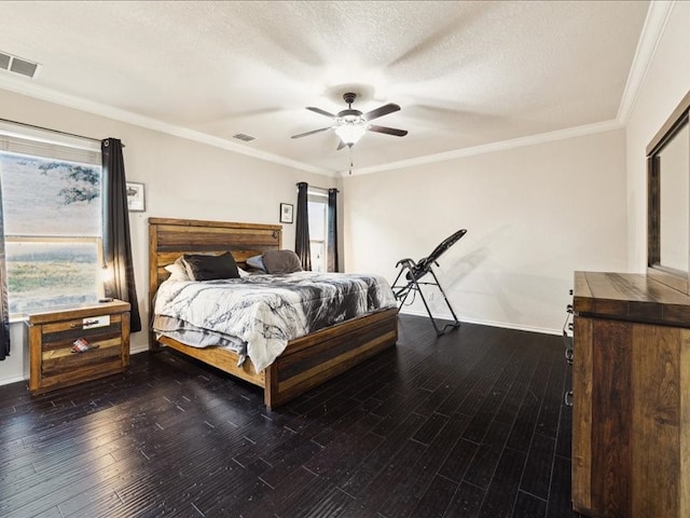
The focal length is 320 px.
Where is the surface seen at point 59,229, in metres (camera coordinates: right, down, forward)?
(-2.79, -0.29, 3.12)

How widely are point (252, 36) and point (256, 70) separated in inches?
17.2

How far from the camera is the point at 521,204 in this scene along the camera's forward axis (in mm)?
4461

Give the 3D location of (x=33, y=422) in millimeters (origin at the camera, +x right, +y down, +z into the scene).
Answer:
(-2133, 1120, 2191)

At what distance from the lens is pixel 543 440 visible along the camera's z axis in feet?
6.55

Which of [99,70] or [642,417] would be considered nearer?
[642,417]

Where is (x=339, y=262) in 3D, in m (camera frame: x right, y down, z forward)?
(-0.12, 0.07, 6.21)

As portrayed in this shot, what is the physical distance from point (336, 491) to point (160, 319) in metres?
2.84

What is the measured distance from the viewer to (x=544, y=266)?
430 cm

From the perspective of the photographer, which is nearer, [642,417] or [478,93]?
[642,417]

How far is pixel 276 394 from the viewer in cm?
241

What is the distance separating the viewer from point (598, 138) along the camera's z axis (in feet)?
12.8

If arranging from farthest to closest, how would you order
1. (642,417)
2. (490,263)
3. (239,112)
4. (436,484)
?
(490,263) → (239,112) → (436,484) → (642,417)

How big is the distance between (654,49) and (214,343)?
4033mm

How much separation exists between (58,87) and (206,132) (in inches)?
57.2

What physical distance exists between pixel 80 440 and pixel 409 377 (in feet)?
8.01

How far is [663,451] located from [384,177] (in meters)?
5.19

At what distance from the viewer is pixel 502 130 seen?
13.2 feet

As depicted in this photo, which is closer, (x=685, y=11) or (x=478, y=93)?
(x=685, y=11)

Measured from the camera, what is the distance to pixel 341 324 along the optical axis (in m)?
3.05

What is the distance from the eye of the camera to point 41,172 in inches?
118

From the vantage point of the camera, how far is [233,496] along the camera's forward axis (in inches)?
61.1

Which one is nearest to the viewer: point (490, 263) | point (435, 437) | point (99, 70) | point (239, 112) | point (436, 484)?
point (436, 484)
